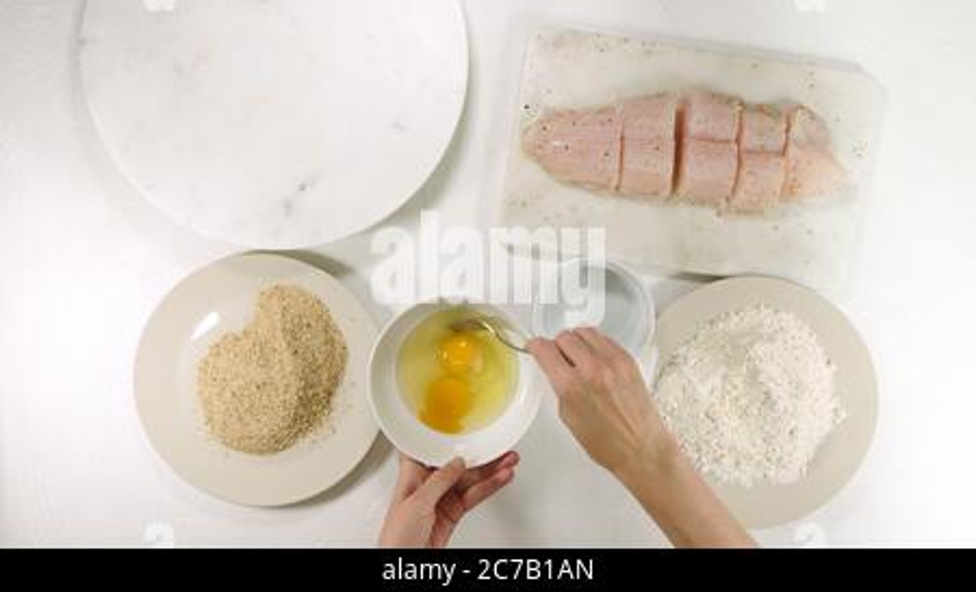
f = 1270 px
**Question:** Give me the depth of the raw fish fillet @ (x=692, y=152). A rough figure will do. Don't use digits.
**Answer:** one thousand sixty millimetres

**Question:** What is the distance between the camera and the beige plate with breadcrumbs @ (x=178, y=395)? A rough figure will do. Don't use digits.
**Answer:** one thousand forty-one millimetres

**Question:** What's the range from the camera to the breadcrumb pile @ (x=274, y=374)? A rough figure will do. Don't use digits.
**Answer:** one thousand twenty-seven millimetres

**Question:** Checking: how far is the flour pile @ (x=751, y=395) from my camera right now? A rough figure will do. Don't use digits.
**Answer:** one thousand forty-one millimetres

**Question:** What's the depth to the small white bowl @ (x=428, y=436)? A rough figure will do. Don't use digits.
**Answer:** one thousand twenty-five millimetres

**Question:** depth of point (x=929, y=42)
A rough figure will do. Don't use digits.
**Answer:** one thousand ninety-seven millimetres

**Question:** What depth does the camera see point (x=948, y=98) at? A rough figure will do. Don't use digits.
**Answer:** one thousand one hundred millimetres

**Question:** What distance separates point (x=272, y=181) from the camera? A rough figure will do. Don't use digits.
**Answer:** one thousand forty-three millimetres

